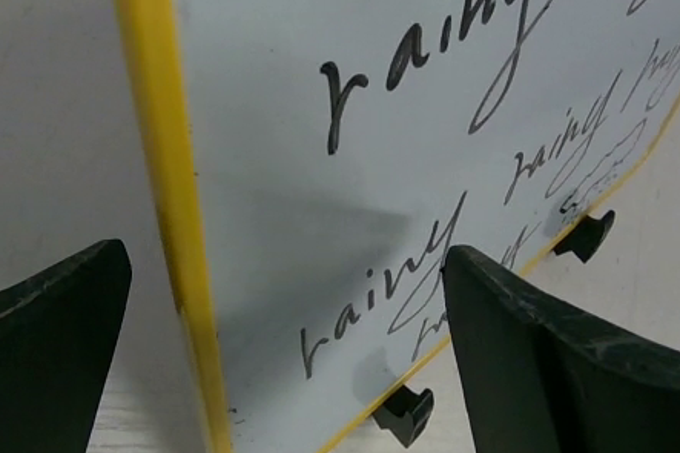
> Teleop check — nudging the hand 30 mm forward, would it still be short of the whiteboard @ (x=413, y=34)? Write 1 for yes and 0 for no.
0
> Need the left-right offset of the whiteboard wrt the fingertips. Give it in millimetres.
right 25
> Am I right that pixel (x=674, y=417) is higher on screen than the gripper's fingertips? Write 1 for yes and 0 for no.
0
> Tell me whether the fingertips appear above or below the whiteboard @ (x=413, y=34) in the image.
below
